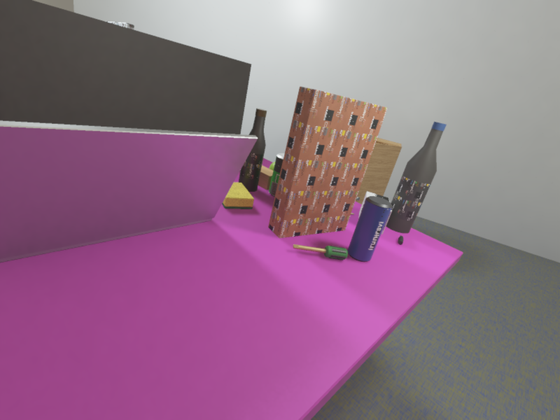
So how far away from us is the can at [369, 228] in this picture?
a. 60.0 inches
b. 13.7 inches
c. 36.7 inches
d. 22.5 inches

d. 22.5 inches

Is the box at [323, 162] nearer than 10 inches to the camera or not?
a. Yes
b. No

b. No

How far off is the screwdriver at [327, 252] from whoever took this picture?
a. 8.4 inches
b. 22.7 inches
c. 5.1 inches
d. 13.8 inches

b. 22.7 inches

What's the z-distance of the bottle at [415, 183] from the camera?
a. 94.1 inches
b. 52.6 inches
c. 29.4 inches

c. 29.4 inches

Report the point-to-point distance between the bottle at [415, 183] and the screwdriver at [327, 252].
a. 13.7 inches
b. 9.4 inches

a. 13.7 inches

